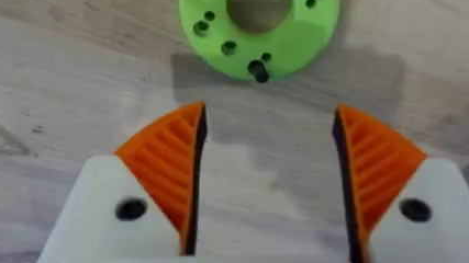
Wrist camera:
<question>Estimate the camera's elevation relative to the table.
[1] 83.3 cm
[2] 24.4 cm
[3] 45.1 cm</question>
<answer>[2]</answer>
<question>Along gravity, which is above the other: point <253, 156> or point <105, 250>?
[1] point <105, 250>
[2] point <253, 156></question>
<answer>[1]</answer>
